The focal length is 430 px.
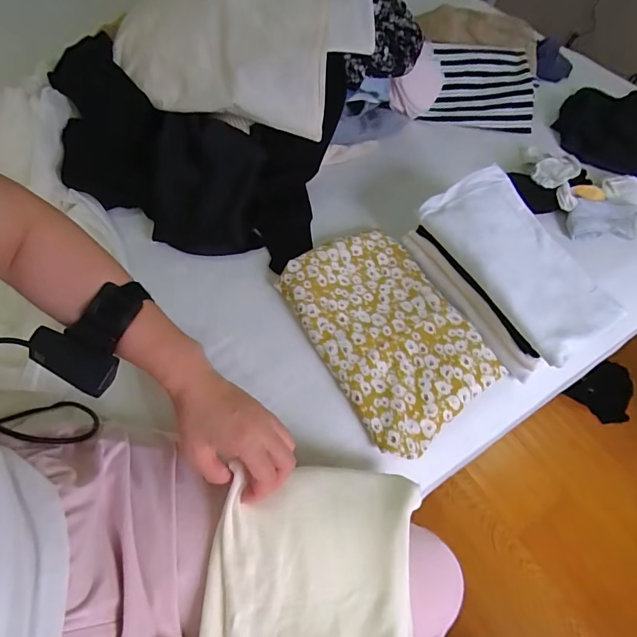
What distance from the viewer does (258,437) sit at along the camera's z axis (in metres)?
0.363

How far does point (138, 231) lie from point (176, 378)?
13.82 inches

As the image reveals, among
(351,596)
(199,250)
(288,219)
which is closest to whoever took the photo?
(351,596)

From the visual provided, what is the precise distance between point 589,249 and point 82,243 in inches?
28.06

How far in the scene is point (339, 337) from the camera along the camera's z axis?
0.549 m

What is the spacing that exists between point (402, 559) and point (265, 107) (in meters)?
0.543

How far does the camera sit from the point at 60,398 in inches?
19.35

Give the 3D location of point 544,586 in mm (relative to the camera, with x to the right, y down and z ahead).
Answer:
(440, 520, 891)

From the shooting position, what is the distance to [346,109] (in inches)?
26.75

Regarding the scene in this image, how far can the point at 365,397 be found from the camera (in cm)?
51.5

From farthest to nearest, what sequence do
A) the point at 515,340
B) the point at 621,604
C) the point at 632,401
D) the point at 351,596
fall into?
the point at 632,401 → the point at 621,604 → the point at 515,340 → the point at 351,596

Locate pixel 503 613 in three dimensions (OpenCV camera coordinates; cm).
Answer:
(35.2, 56.1, 87.5)

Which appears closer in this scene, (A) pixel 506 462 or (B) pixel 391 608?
(B) pixel 391 608

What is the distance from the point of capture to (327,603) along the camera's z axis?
364mm

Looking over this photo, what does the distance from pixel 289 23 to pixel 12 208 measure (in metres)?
0.459

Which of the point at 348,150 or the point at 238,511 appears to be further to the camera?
the point at 348,150

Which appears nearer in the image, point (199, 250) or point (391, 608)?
point (391, 608)

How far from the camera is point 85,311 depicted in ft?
1.166

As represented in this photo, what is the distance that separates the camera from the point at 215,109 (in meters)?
0.591

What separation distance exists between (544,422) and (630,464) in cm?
21.1

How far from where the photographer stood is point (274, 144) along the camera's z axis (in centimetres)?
62.5

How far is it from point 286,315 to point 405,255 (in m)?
0.199

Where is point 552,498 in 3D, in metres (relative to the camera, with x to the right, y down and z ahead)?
(0.501, 0.382, 0.968)
